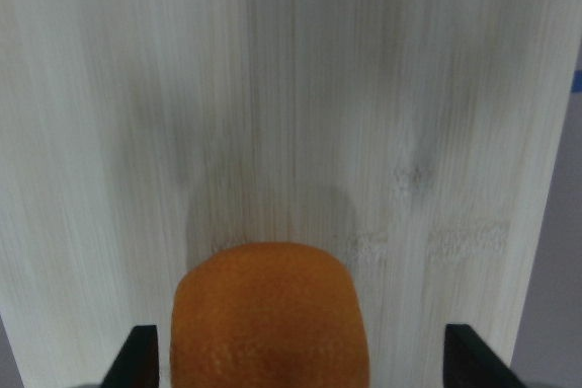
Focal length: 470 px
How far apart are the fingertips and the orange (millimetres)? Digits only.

24

